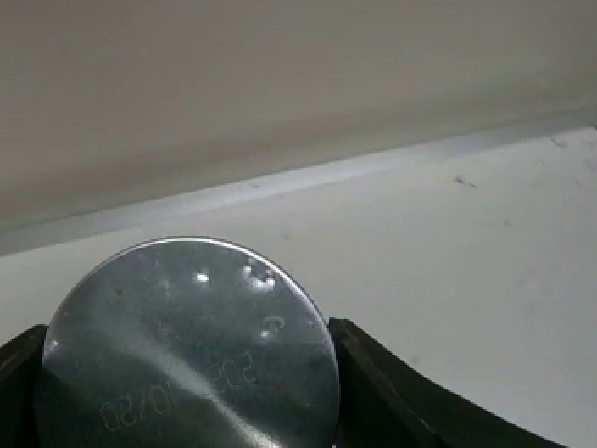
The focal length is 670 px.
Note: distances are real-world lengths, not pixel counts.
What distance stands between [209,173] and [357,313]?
151 millimetres

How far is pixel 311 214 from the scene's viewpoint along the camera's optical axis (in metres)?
0.47

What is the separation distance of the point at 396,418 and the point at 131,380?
0.05 m

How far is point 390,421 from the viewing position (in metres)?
0.10

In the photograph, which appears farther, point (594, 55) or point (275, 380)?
point (594, 55)

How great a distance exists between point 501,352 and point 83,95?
0.30 meters

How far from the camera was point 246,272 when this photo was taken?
0.13 meters

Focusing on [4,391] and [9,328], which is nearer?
[4,391]

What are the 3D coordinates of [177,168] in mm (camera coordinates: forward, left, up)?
(489, 90, 41)

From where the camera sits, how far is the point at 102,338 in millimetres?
121

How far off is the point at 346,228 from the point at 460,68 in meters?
0.13

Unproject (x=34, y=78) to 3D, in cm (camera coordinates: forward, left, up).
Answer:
(36.4, 14.9, 8.2)

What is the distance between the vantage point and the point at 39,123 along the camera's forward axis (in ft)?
1.31

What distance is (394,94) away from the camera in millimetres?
478

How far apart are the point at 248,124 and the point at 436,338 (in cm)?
18.8

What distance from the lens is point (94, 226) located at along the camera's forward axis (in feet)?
1.52

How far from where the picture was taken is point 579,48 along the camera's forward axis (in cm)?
49.3

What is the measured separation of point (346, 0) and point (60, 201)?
0.801 feet

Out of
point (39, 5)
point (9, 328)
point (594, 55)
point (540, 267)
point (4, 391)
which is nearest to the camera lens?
point (4, 391)

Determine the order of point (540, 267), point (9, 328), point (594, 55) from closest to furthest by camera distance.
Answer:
point (9, 328), point (540, 267), point (594, 55)

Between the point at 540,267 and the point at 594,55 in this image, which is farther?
the point at 594,55

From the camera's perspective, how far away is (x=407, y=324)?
1.416 feet

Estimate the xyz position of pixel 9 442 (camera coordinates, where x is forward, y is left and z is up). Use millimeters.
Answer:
(105, 48, -37)
